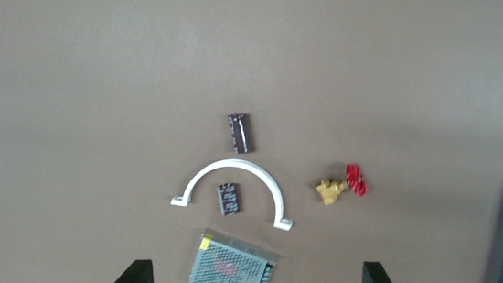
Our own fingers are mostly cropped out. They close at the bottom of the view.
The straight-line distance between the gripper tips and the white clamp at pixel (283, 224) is 0.41 metres.
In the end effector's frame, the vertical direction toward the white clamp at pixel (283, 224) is down.
